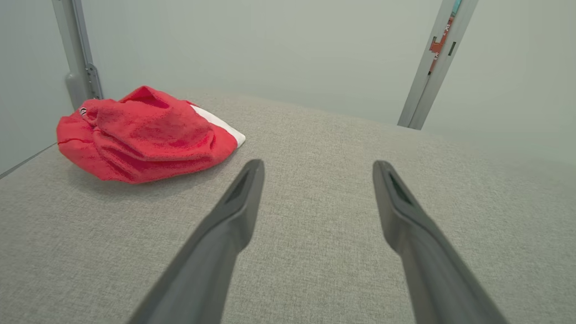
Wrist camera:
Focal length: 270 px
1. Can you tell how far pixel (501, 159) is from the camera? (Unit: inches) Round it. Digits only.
16
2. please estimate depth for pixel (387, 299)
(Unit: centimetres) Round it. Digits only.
21
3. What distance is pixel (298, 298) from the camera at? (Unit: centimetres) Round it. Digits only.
20
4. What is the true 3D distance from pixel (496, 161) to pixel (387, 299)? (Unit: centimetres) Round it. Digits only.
34
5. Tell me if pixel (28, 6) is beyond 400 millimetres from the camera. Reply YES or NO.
YES.
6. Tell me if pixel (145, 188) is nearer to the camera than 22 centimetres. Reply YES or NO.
NO.
